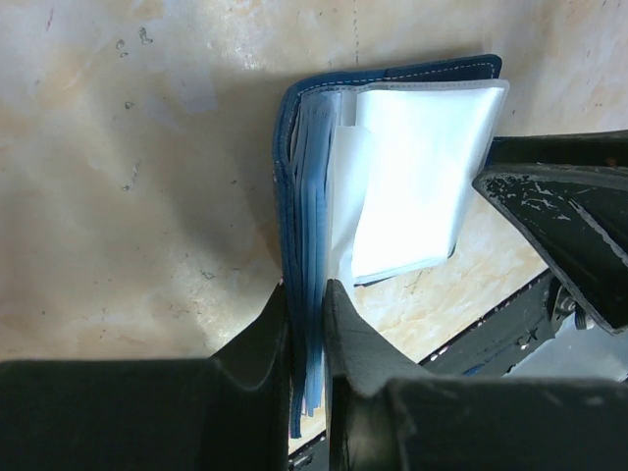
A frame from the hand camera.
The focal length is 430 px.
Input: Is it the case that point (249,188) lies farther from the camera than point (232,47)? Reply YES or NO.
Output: YES
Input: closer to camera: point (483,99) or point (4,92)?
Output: The nearer one is point (4,92).
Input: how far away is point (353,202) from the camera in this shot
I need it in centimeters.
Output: 17.9 cm.
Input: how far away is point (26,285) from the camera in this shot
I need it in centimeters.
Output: Looks like 13.1 cm.
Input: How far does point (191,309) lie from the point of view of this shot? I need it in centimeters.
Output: Approximately 17.2 cm.
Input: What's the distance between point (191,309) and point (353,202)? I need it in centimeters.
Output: 8.0 cm or so.
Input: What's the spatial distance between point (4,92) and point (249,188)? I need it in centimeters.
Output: Roughly 7.7 cm in a straight line.
